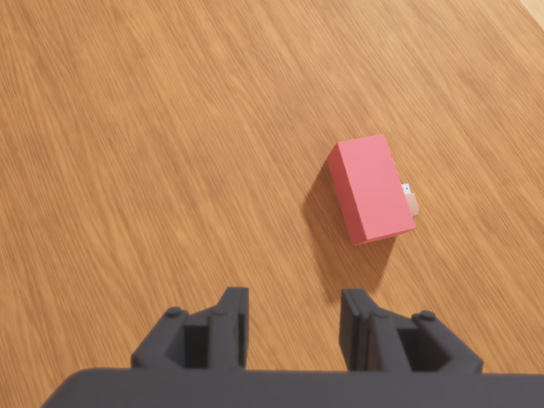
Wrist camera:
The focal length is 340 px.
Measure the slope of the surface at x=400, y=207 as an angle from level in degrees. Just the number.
0
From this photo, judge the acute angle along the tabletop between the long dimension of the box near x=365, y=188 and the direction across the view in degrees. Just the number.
77
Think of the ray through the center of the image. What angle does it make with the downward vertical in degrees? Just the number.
16
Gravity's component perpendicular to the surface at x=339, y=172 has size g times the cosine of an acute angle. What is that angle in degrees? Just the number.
90
